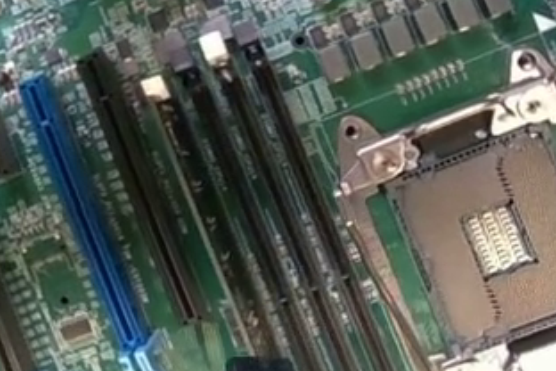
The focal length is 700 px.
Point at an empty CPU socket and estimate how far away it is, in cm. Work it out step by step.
Pixel: (508, 248)
Edges: (463, 152), (536, 332)
Size in pixels = √((536 - 463)² + (332 - 152)²) = 194 px
Actual size ≈ 5.9 cm
Depth = focal length × actual size / size in pixels = 700 × 5.9 / 194 = 21.3 cm
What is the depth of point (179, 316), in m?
0.217
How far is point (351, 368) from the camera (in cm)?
21.8
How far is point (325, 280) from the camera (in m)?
0.221
